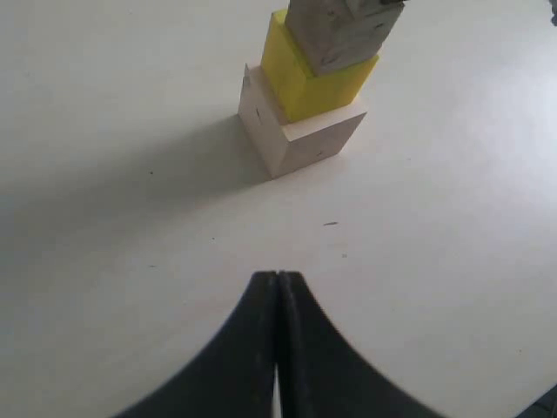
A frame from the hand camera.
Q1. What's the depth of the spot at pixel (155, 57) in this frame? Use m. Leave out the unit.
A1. 0.443

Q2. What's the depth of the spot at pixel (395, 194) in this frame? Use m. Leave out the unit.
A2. 0.428

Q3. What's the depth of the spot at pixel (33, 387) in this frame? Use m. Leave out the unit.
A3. 0.317

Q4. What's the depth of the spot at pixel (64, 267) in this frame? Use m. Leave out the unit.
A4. 0.352

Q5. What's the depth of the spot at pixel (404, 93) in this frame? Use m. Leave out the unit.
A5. 0.479

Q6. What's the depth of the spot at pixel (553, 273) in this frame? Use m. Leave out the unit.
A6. 0.424

